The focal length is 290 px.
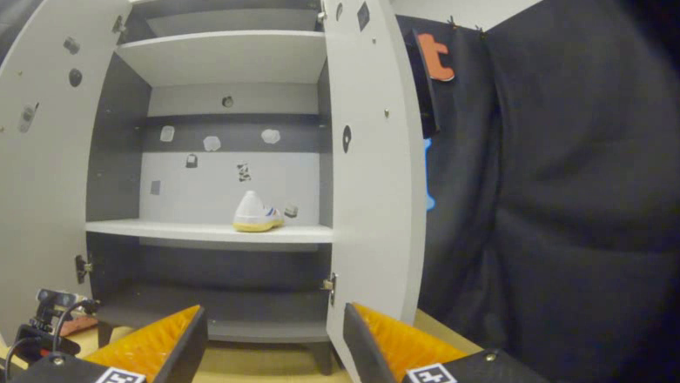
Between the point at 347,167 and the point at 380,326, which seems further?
the point at 347,167

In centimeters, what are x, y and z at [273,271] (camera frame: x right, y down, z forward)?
(-16.5, 23.6, 68.1)

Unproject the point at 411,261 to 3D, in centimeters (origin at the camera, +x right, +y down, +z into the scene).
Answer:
(5.9, 6.2, 21.1)

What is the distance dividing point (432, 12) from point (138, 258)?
208.3 centimetres

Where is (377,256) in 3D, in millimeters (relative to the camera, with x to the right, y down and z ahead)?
(40, 73, 272)

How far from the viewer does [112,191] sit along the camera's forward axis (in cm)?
47.1

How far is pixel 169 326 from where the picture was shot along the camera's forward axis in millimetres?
101

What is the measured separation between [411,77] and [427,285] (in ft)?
3.138

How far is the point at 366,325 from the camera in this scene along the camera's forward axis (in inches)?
4.91

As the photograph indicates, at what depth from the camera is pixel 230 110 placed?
0.698 meters

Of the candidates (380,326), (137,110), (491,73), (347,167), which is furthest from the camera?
(491,73)

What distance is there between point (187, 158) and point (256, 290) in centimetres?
44.0

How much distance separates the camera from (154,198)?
634mm

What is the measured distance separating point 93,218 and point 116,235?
9.3 centimetres

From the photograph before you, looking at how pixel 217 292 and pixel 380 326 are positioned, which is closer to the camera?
pixel 380 326

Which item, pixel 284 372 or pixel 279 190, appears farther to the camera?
pixel 279 190

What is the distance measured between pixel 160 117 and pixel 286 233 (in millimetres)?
553

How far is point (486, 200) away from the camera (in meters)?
1.007

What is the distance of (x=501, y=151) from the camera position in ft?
3.306

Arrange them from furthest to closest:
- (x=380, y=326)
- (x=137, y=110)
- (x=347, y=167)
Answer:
(x=137, y=110) → (x=347, y=167) → (x=380, y=326)

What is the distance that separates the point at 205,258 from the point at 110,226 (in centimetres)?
30.3

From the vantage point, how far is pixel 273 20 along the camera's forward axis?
605 millimetres

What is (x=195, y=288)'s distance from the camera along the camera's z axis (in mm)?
581
